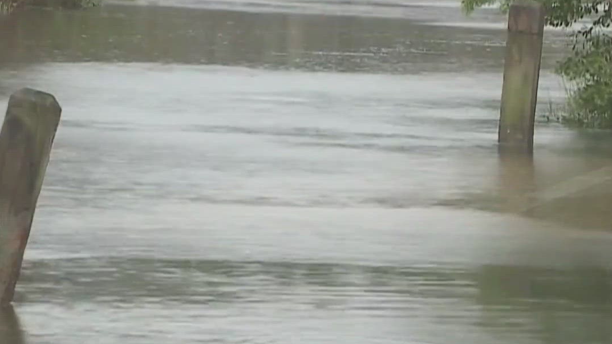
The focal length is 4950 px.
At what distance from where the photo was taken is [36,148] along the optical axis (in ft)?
61.0

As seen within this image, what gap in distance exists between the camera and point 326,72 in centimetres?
4270

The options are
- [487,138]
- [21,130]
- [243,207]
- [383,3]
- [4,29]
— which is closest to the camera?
[21,130]

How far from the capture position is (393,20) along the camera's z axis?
56023mm

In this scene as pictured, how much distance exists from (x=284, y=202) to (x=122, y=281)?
17.6 feet

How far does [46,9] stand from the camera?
57499mm

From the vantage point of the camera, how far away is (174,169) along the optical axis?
93.2 ft

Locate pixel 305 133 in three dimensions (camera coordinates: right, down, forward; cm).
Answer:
(0, -26, 3272)

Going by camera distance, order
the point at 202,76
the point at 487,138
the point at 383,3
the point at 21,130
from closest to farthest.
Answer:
the point at 21,130, the point at 487,138, the point at 202,76, the point at 383,3

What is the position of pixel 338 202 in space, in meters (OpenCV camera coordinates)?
(0.17, 0.16, 25.60)

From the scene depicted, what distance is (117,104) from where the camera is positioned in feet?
119

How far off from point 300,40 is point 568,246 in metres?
27.4

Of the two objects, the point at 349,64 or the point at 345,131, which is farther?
the point at 349,64

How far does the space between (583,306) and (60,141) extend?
12.4 m

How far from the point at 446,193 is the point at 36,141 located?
8144 millimetres

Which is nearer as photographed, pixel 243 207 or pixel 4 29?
pixel 243 207

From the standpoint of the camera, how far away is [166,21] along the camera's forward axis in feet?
177

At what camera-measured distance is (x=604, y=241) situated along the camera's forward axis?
23037 mm

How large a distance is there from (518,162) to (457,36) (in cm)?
2233

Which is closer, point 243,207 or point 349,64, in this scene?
point 243,207

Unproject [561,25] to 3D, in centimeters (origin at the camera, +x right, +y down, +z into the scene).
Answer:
(177, -101, 3425)

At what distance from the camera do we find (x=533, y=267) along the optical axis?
2131 centimetres

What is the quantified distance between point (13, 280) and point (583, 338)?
7.64 feet
